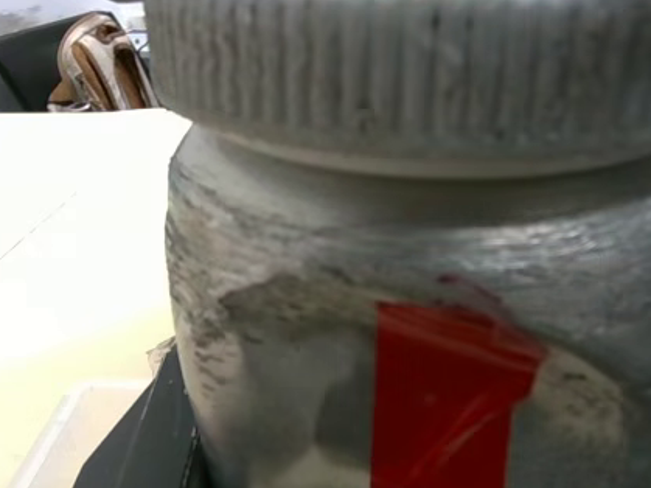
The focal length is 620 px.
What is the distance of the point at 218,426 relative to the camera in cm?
5.9

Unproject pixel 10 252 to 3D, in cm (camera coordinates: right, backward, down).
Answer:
(-21.7, -41.9, 0.6)

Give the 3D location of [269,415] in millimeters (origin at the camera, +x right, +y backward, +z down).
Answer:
(-5, -55, 16)

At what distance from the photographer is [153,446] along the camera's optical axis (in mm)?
64

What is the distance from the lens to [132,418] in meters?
0.068

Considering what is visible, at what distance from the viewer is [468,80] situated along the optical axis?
0.048 meters

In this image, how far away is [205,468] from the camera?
6.4 cm

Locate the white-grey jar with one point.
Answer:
(449, 423)

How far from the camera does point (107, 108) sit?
1004 millimetres

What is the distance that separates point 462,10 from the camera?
0.152ft

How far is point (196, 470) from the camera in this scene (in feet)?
0.203

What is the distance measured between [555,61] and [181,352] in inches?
1.68
